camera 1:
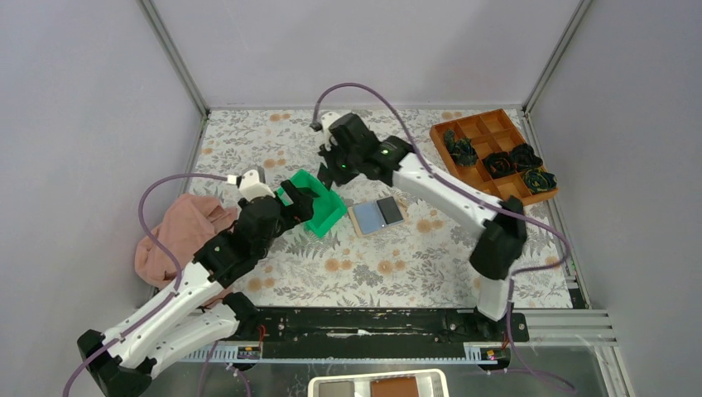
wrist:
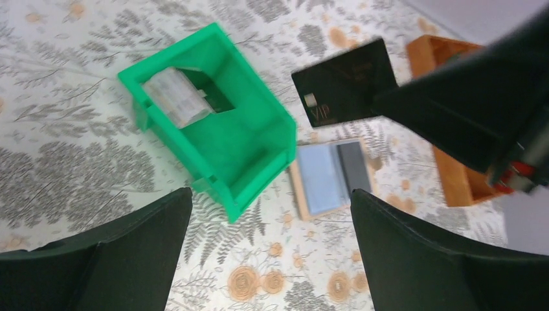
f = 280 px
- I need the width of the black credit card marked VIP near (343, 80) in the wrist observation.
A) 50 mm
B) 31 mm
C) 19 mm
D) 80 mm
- A)
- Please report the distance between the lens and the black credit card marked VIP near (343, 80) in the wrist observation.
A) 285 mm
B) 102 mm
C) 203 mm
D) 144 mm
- C)
